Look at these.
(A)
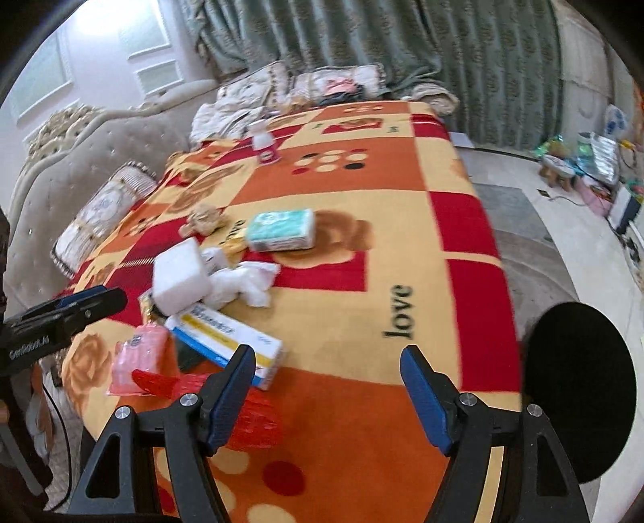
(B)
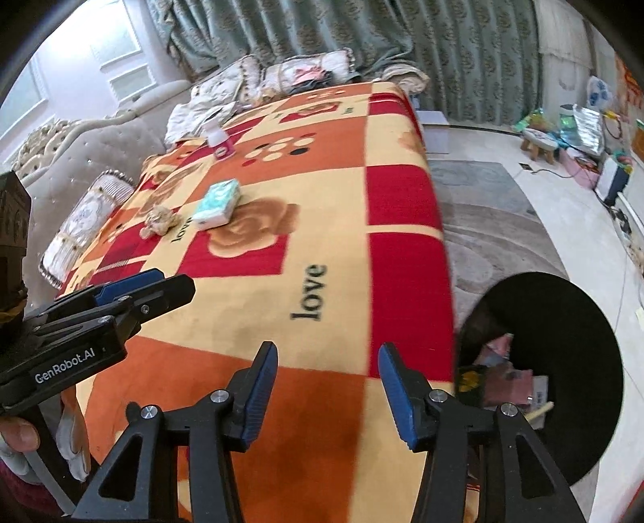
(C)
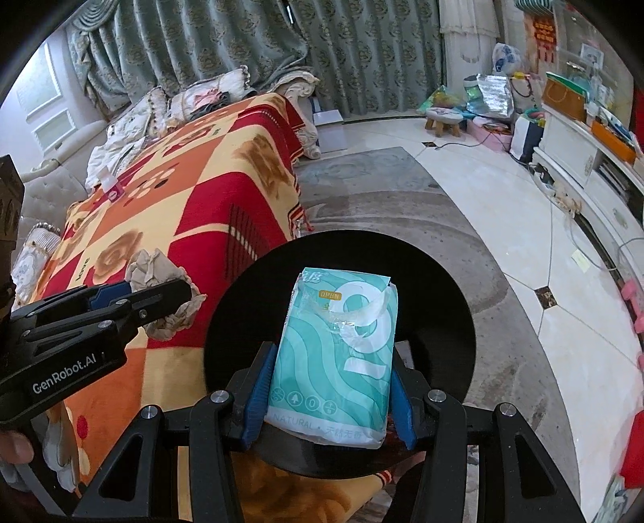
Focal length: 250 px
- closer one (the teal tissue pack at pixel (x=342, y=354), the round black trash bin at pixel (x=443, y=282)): teal tissue pack
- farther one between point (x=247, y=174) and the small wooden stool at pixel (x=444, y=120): small wooden stool at pixel (x=444, y=120)
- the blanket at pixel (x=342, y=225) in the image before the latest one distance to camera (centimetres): 24
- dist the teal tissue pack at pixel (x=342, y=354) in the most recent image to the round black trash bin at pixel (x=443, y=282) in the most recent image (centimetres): 12
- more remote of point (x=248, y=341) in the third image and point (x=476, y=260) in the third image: point (x=476, y=260) in the third image
